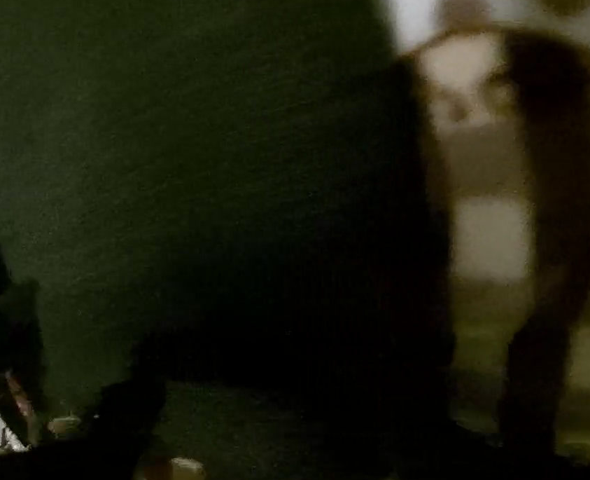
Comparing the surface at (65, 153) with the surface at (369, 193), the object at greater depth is the surface at (65, 153).
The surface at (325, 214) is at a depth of 8 cm.
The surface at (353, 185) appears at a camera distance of 7 cm.
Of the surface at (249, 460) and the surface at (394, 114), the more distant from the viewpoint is the surface at (249, 460).
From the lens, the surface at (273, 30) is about 7 cm away.
